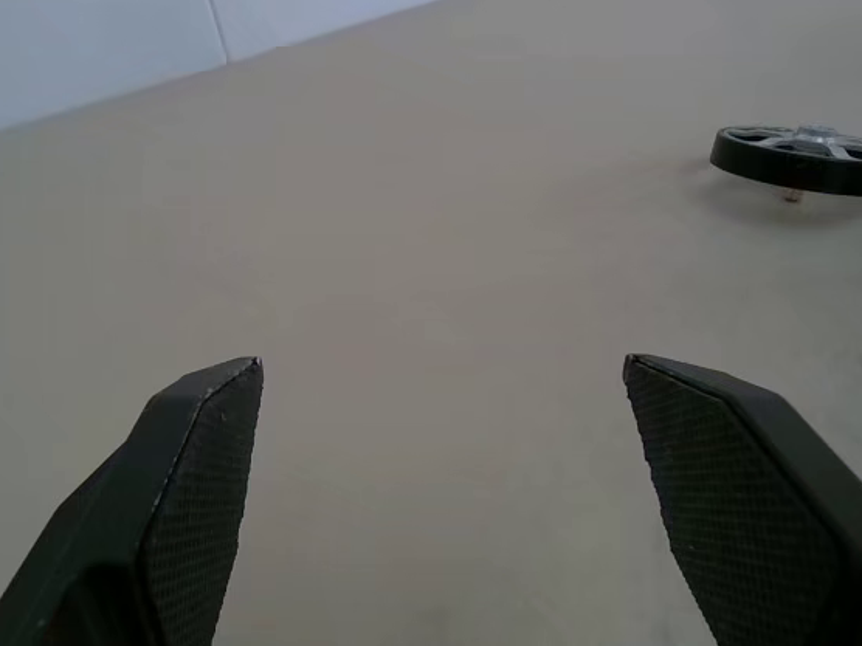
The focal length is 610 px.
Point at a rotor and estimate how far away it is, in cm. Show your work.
Pixel: (793, 158)
Edge pixels: (790, 127), (790, 200)
Apparent size = 200 - 127 = 73 px
Real size ≈ 3.2 cm
Depth = focal length · real size / apparent size = 610 · 3.2 / 73 = 26.7 cm
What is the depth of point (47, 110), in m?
0.543
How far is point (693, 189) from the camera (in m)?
0.288
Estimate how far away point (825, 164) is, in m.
0.238
